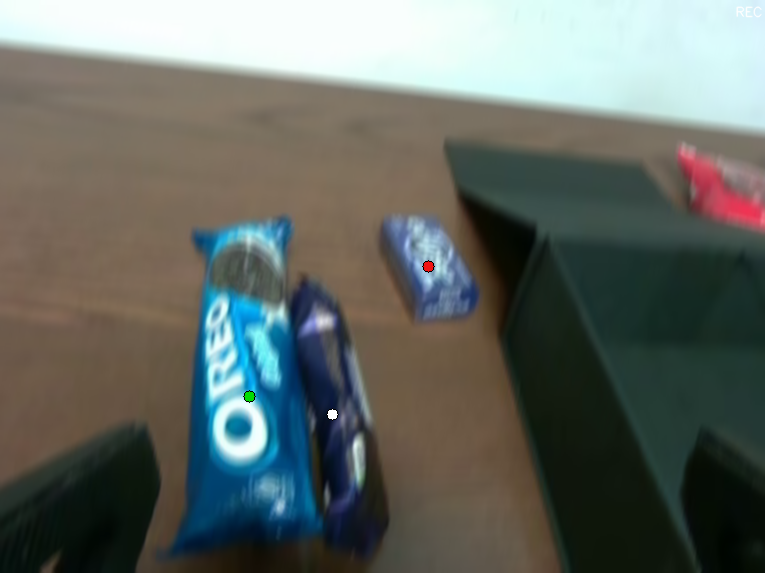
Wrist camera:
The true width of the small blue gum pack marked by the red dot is 4 centimeters.
